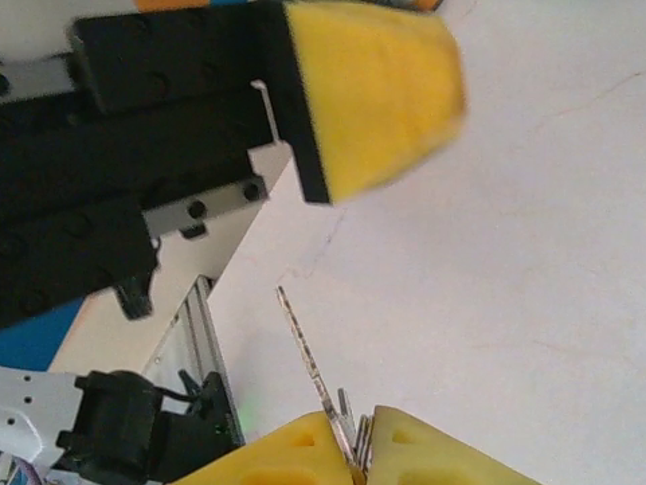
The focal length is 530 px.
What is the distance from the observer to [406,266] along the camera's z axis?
40.3 centimetres

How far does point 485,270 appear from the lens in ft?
1.098

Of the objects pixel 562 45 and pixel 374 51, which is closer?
pixel 374 51

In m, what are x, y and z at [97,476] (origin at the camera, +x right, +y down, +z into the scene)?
(-0.187, 0.194, 0.440)

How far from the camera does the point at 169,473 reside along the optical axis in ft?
1.556

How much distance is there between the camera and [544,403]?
0.868 ft

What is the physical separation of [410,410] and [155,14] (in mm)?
279

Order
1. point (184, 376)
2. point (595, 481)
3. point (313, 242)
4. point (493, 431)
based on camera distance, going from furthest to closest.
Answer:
point (184, 376) > point (313, 242) > point (493, 431) > point (595, 481)

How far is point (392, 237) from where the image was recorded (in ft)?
1.424

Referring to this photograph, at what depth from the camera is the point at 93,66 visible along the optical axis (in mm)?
136

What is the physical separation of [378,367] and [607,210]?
190 mm

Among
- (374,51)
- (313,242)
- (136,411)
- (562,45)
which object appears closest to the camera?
(374,51)

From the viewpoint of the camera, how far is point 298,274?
54.1 cm

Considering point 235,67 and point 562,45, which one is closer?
point 235,67

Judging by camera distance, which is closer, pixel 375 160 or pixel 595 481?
pixel 375 160

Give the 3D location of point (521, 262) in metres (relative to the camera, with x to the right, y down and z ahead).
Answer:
(0.121, 0.012, 0.313)

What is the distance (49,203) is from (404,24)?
98 mm

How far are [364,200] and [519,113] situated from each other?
16.9 cm

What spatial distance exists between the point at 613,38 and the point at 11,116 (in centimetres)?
33.6

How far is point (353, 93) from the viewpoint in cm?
13.4

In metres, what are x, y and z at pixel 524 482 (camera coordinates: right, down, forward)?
(0.026, 0.031, 0.066)

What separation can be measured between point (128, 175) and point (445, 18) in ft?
1.466

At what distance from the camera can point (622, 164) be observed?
282 mm
